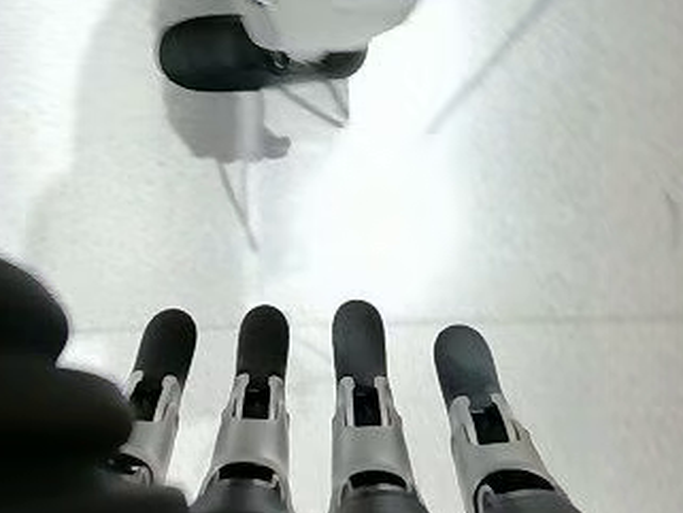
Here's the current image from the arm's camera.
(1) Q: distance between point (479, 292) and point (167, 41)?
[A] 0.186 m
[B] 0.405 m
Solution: B
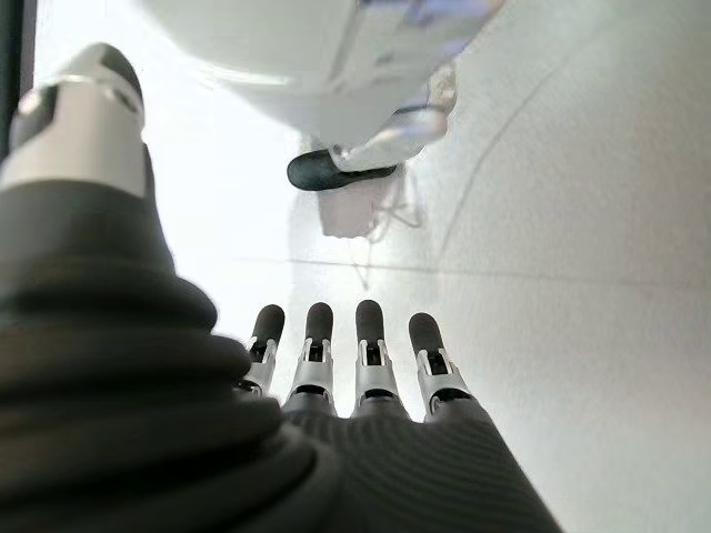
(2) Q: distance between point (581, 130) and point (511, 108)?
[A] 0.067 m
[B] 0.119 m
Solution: B
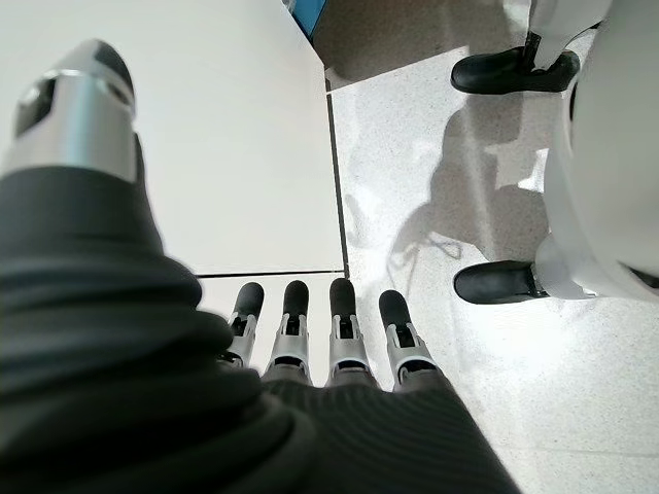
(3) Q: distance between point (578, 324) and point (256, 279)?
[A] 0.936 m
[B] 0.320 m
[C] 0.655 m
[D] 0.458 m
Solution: D
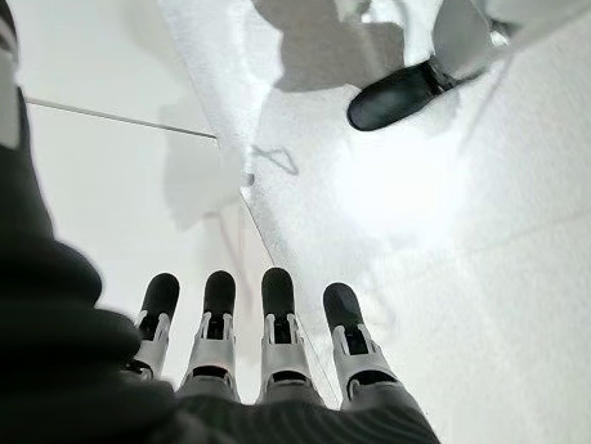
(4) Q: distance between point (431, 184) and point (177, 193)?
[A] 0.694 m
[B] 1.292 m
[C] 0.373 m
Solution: C
